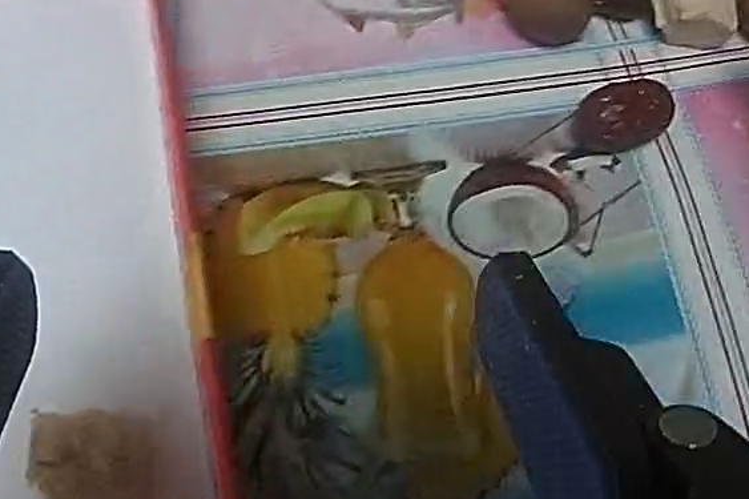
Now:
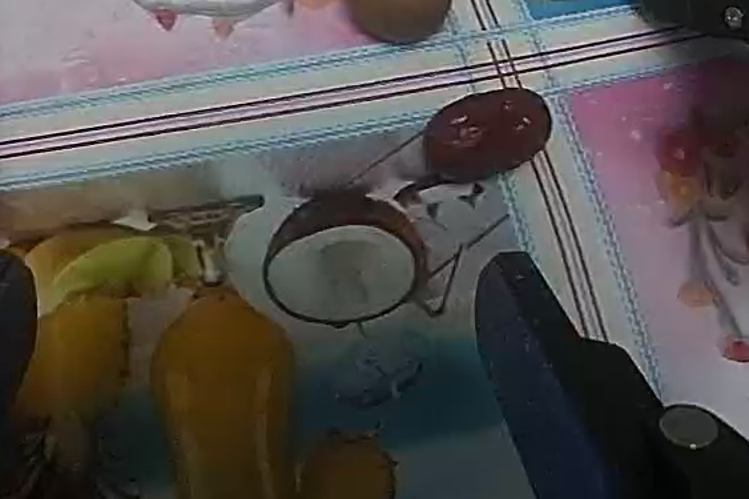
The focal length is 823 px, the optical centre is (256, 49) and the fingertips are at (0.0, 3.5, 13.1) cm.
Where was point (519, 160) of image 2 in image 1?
[647, 139]
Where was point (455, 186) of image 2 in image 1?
[598, 158]
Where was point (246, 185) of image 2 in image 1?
[431, 152]
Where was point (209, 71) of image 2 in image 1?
[395, 64]
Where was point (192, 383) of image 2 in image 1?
[389, 307]
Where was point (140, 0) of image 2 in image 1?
[332, 7]
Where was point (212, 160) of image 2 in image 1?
[401, 133]
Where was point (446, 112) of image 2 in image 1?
[589, 100]
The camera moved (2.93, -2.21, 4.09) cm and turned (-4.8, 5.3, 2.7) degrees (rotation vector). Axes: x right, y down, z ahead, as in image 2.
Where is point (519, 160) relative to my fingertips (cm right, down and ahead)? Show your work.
Match in image 1: (647, 139)
Lens distortion: large, but it has little effect on this depth
With the camera's turn undone = (647, 139) rotated by (4.8, -5.3, -2.7) degrees = (558, 52)
Disparity in y = 52 - 160 = -108 px
Pixels from centre = 52 - 49 = 3 px
Depth = (focal length * move down - pixels from centre * move ahead) / disparity = (823 * (-2.21) - 3 * 4.09) / (-108) = (-1818.83 - 12.27) / (-108) = -1831.1 / (-108) = 17.0 cm
Right of the camera ≈ 5.6 cm
Down from the camera ≈ 2.4 cm
Offset = (right, down, depth) - fingertips = (5.6, 2.4, 17.0) - (0.0, 3.5, 13.1) = (5.6, -1.1, 3.9) cm
Is that point where the fingertips would close? no
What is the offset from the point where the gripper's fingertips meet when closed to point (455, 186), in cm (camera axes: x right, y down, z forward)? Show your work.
Match in image 1: (598, 158)
Lens distortion: large, but it has little effect on this depth
With the camera's turn undone = (598, 158) rotated by (4.8, -5.3, -2.7) degrees = (513, 72)
Disparity in y = 72 - 186 = -114 px
Pixels from centre = 72 - 49 = 23 px
Depth = (focal length * move down - pixels from centre * move ahead) / disparity = (823 * (-2.21) - 23 * 4.09) / (-114) = (-1818.83 - 94.07) / (-114) = -1912.9 / (-114) = 16.8 cm
Right of the camera ≈ 4.2 cm
Down from the camera ≈ 2.9 cm
Offset = (right, down, depth) - fingertips = (4.2, 2.9, 16.8) - (0.0, 3.5, 13.1) = (4.2, -0.6, 3.7) cm
Is that point where the fingertips would close? no
